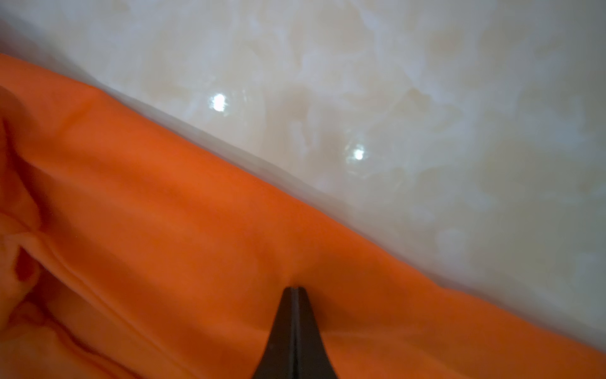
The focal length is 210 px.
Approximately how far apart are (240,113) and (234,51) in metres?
0.026

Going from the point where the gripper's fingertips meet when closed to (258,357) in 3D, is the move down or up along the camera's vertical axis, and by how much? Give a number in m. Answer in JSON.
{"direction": "down", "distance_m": 0.027}

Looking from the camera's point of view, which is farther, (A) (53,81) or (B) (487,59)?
(A) (53,81)

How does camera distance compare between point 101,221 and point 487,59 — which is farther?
point 101,221

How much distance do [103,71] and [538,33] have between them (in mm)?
188

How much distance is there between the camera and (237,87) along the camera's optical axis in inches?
3.80

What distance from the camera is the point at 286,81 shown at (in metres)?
0.093

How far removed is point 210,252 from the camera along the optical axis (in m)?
0.101

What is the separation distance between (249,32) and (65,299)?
0.565 feet

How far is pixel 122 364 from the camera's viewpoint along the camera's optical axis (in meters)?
0.120

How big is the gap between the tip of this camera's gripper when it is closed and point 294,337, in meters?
0.028

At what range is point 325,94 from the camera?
9.0 centimetres

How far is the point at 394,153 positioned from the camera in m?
0.088

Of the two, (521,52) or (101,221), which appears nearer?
(521,52)

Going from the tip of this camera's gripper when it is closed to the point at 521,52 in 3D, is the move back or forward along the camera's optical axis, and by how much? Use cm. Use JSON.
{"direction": "back", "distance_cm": 1.8}

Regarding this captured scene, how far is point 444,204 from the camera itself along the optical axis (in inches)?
3.39

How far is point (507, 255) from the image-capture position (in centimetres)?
8.4

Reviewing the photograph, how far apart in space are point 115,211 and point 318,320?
108mm

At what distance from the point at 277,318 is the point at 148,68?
0.120 m

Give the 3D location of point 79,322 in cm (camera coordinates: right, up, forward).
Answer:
(-12.6, -7.5, 12.3)

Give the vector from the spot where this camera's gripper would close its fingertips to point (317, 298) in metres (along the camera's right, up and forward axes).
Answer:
(0.008, 0.004, -0.003)

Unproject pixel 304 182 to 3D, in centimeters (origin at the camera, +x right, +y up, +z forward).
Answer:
(0.3, 0.1, 9.5)

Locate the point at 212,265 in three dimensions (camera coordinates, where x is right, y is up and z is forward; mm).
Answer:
(-40, -36, 102)

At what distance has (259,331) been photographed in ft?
0.330
